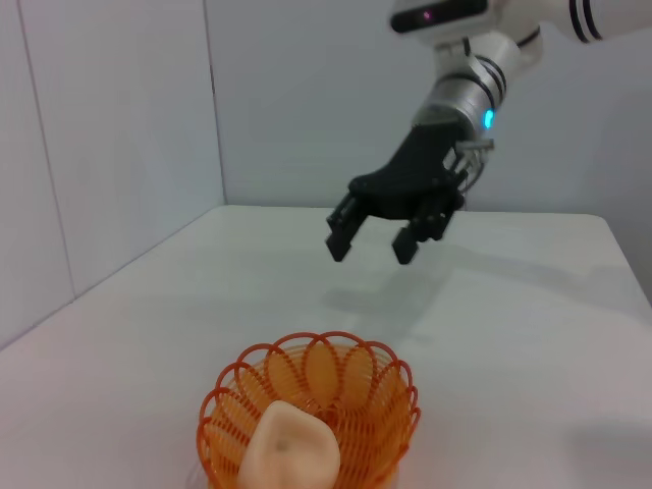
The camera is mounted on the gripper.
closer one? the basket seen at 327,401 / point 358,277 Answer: That's the basket seen at 327,401.
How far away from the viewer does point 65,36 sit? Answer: I'd say 0.633 m.
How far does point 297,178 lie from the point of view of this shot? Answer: Depth: 0.981 m.
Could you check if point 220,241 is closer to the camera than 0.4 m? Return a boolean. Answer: False
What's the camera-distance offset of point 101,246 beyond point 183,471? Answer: Roughly 0.301 m.
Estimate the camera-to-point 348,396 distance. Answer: 0.416 m.
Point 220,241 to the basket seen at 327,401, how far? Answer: Just about 0.463 m.
